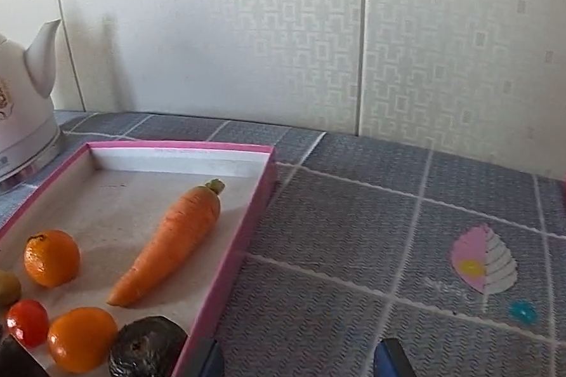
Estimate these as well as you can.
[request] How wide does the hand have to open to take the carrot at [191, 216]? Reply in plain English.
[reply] Best guess: 25 mm.
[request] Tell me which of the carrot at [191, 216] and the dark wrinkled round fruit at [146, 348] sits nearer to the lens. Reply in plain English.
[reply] It looks like the dark wrinkled round fruit is nearer.
